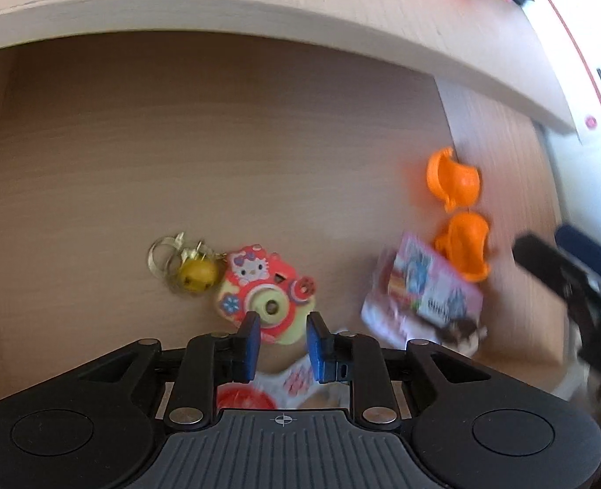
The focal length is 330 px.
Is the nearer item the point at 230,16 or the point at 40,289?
the point at 230,16

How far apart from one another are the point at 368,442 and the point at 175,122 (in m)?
0.20

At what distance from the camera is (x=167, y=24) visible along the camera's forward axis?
0.299ft

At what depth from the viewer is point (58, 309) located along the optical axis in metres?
0.15

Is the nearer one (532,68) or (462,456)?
(462,456)

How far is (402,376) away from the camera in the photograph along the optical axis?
0.09 meters

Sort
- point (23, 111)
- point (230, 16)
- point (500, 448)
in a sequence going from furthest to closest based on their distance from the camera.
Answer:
1. point (23, 111)
2. point (230, 16)
3. point (500, 448)

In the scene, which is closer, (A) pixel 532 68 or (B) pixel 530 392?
(B) pixel 530 392

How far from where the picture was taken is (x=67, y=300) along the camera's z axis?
0.16 m

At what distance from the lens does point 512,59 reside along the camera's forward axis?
0.17 meters

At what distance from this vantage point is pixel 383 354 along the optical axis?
9.1 cm

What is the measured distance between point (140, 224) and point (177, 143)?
56 millimetres

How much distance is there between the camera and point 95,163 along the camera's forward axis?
0.17m

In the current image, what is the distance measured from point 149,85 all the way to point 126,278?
12.7cm

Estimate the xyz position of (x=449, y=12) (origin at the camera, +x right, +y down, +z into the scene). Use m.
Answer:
(0.087, -0.132, 0.139)

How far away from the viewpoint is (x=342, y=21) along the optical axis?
10.6 centimetres

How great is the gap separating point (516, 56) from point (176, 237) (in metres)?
0.27

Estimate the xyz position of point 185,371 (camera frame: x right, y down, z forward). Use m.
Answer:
(-0.029, 0.032, 0.076)

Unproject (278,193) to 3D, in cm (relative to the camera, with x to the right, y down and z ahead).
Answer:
(-1.5, -3.5, 22.3)

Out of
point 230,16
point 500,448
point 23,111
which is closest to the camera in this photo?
point 500,448

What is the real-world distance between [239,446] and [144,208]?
163 millimetres

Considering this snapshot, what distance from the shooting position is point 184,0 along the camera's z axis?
0.269 feet

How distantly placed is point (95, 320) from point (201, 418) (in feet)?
0.47
